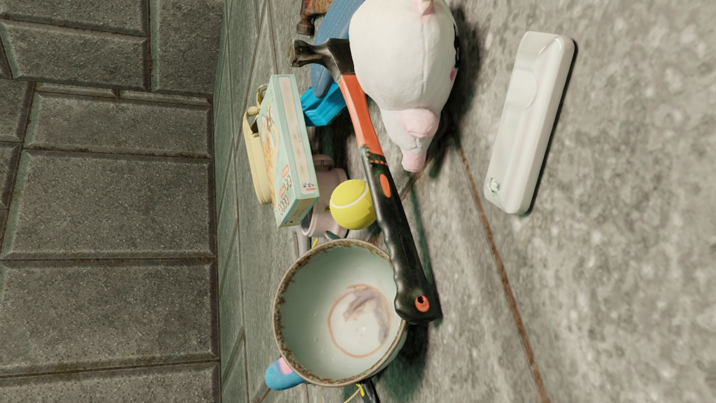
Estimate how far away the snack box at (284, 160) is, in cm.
78.1
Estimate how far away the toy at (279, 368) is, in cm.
71.2
